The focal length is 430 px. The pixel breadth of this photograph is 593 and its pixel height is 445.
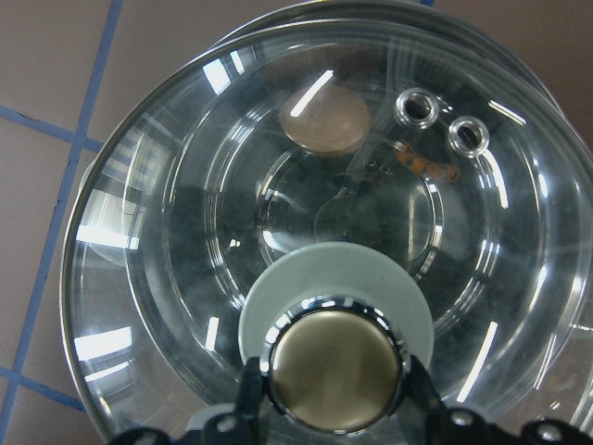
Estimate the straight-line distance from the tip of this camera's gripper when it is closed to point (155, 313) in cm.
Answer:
11.9

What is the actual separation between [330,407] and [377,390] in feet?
0.05

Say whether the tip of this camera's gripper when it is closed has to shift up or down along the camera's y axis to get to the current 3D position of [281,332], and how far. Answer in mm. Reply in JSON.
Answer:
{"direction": "up", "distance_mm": 22}

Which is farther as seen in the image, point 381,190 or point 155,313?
point 381,190

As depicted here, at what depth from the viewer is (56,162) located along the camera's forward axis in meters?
0.38

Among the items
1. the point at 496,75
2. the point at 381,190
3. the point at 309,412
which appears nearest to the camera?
the point at 309,412

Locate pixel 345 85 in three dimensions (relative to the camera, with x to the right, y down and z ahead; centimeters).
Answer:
(2.6, -7.6, 24.1)

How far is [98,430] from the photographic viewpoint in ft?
0.63

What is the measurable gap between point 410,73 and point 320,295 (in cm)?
13.3

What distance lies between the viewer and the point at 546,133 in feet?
0.63

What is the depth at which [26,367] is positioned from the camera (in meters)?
0.41

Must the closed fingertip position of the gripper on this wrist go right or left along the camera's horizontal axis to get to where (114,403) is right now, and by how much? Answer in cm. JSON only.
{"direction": "left", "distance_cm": 9.9}

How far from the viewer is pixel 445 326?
0.902ft

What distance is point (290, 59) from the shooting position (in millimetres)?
208

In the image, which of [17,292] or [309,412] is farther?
[17,292]

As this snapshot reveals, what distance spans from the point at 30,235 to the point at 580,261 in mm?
424

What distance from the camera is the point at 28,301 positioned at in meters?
0.40

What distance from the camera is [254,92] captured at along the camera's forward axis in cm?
22.8

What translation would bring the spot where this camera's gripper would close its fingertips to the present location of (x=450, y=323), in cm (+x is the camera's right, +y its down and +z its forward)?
(8.5, 0.6, 11.3)

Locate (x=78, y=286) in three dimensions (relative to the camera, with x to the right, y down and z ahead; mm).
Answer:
(-102, 30, 200)

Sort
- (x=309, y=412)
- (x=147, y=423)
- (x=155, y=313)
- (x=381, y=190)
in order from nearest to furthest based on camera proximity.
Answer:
(x=309, y=412) → (x=147, y=423) → (x=155, y=313) → (x=381, y=190)

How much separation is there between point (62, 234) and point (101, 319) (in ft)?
0.71

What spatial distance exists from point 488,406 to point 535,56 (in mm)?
257

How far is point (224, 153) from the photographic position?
10.12 inches

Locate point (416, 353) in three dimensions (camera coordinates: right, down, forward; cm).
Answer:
(4.3, 4.8, 15.8)

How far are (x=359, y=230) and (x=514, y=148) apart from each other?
11.8 centimetres

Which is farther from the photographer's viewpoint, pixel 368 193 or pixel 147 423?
pixel 368 193
